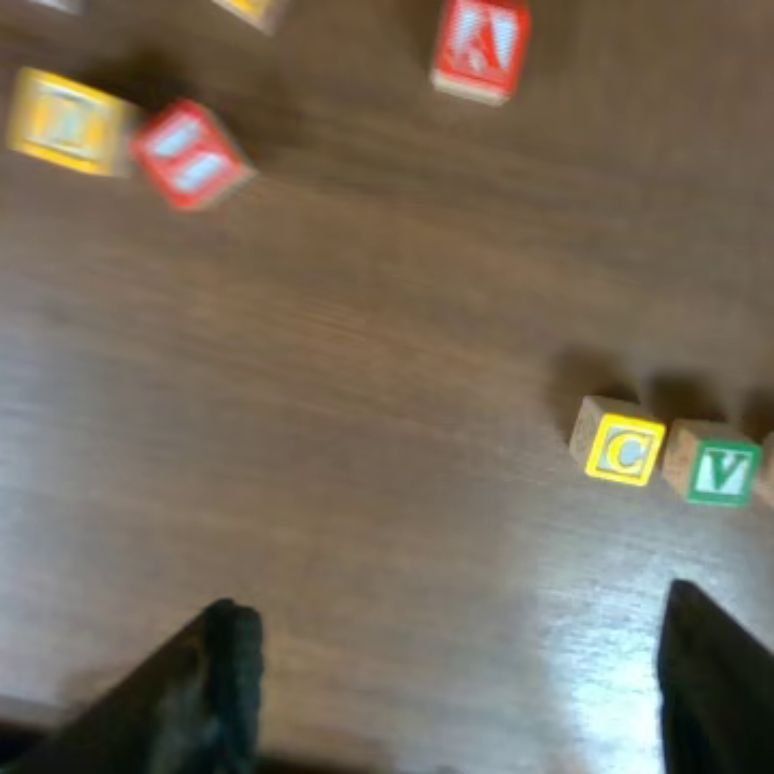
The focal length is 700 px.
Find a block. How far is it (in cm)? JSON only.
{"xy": [480, 44], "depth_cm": 25.7}
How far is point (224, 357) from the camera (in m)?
0.314
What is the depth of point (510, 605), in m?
0.359
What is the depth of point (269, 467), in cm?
33.0
